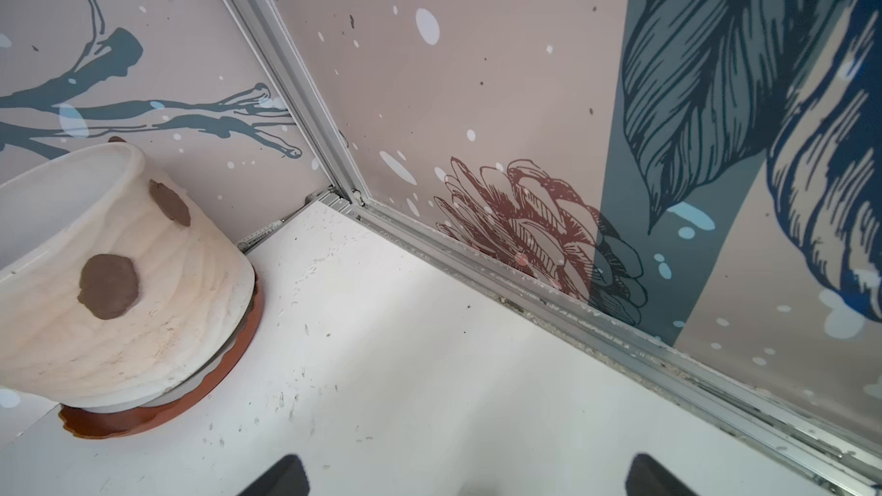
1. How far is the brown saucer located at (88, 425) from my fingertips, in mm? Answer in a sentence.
The gap from the gripper tips to the brown saucer located at (88, 425) is around 434 mm.
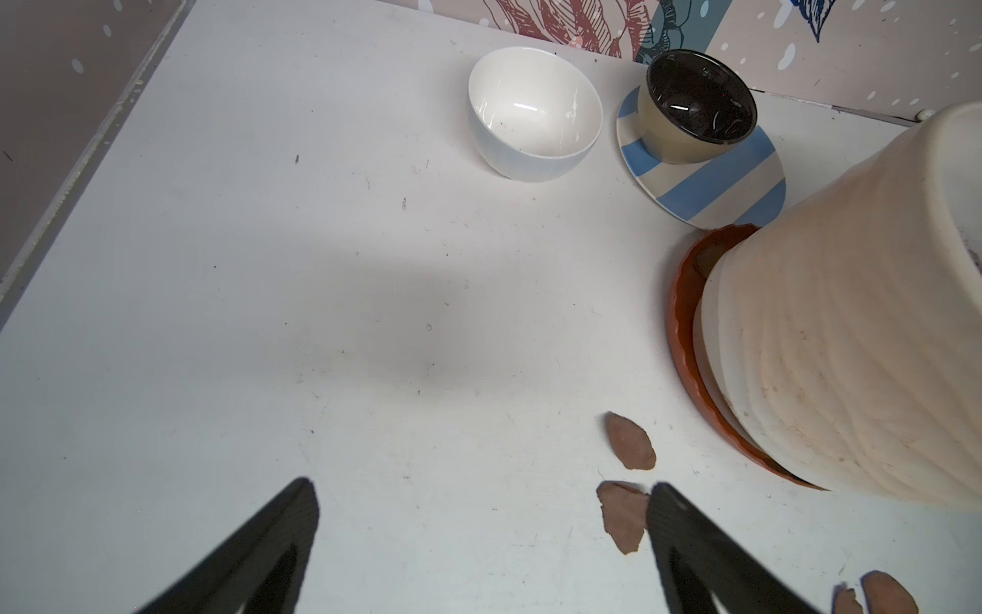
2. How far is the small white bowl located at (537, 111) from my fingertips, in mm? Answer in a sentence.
The gap from the gripper tips to the small white bowl located at (537, 111) is around 331 mm.
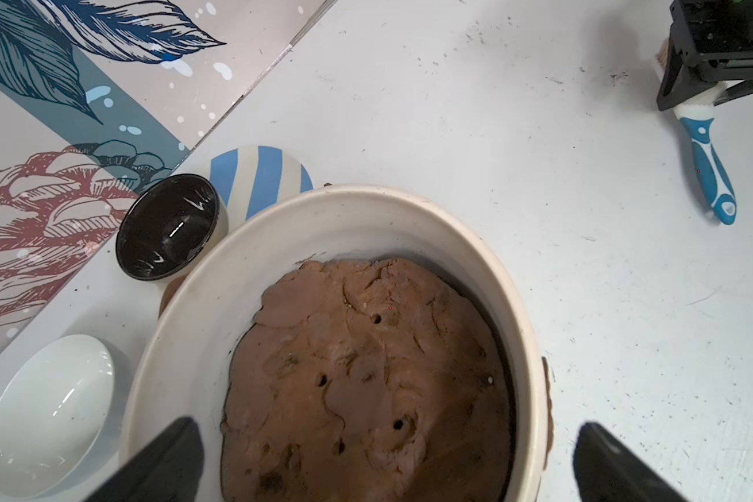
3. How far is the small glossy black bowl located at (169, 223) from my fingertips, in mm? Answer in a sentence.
The gap from the gripper tips to the small glossy black bowl located at (169, 223) is around 409 mm.
